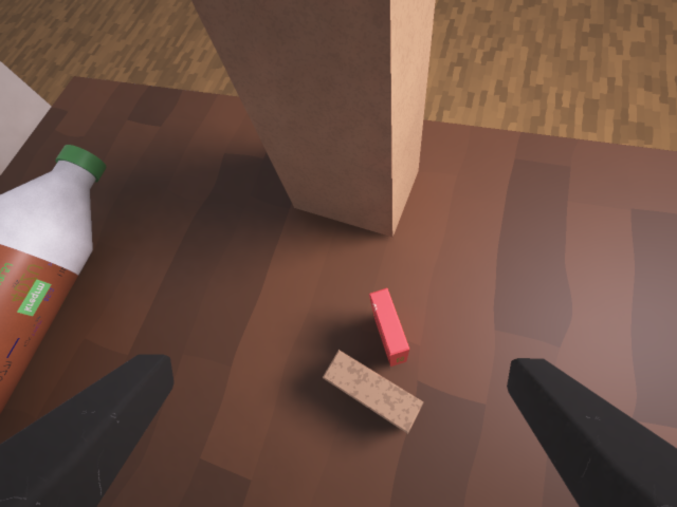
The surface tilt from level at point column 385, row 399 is 0 deg.
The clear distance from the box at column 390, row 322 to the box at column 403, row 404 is 10 mm.
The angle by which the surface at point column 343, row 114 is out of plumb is 0 deg.
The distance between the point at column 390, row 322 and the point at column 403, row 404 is 41 mm.
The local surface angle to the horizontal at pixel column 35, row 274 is 71 deg.
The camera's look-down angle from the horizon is 65 deg.
